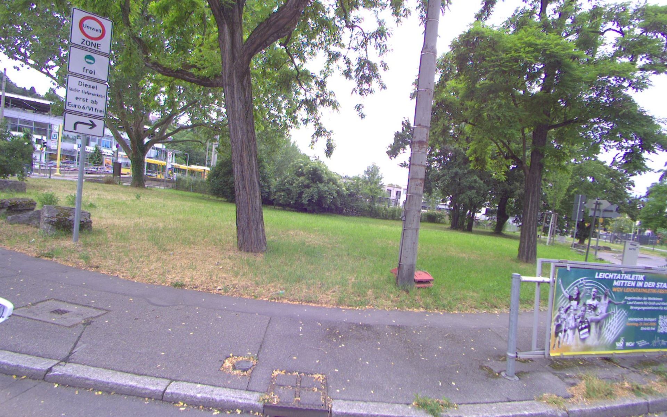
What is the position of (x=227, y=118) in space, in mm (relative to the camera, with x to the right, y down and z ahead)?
(-2146, -1909, 6836)

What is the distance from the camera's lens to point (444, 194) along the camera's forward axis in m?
29.9

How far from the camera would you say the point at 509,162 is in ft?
40.6

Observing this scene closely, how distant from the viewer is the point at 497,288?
20.5 feet

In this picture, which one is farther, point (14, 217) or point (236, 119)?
point (14, 217)

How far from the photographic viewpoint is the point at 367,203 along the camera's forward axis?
30.2m

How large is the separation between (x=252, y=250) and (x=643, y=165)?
10594 millimetres

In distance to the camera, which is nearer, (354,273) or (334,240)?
(354,273)

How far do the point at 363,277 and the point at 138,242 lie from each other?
4.48 meters

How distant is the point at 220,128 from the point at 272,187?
531cm

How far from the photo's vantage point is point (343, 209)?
2804 cm

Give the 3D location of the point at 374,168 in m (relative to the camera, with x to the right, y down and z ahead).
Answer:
(8.21, -9.78, 70.77)

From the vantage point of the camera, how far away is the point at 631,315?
148 inches

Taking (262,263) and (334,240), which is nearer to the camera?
(262,263)

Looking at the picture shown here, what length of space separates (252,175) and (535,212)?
894cm

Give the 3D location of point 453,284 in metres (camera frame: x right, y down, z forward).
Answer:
(2.18, 1.19, 6.32)

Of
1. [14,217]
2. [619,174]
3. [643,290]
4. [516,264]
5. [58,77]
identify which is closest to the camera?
[643,290]

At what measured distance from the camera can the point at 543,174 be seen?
35.3 feet

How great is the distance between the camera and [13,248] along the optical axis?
18.6ft

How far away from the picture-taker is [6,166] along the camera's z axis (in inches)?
562

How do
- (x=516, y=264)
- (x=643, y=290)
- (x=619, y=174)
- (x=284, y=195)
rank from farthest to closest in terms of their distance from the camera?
1. (x=619, y=174)
2. (x=284, y=195)
3. (x=516, y=264)
4. (x=643, y=290)

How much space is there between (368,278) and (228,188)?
2183 cm

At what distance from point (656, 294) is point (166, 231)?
29.5 feet
